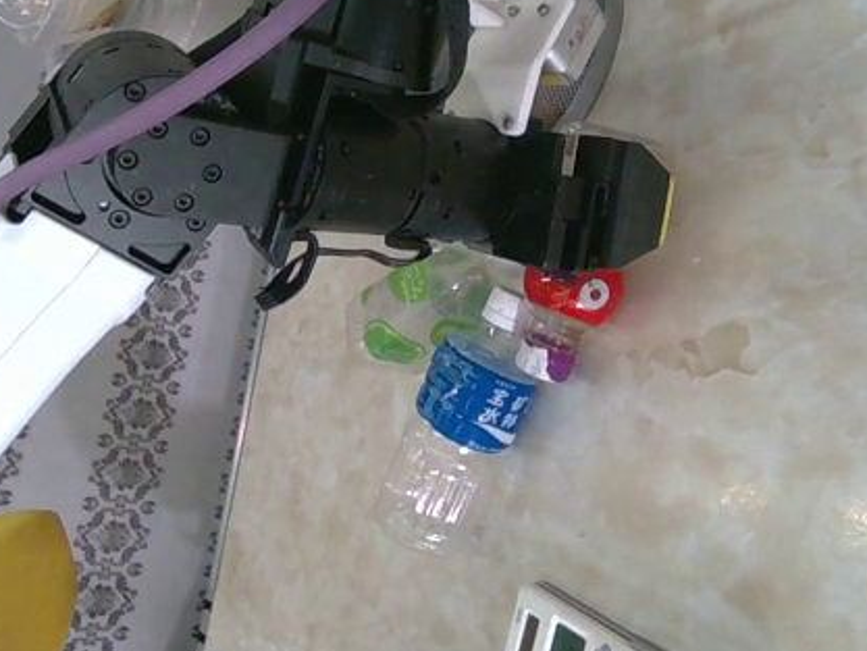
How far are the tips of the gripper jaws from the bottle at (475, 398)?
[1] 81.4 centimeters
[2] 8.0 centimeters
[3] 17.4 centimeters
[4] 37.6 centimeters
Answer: 4
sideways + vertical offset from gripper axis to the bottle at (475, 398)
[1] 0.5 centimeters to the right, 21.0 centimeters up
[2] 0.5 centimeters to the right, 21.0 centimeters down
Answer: 2
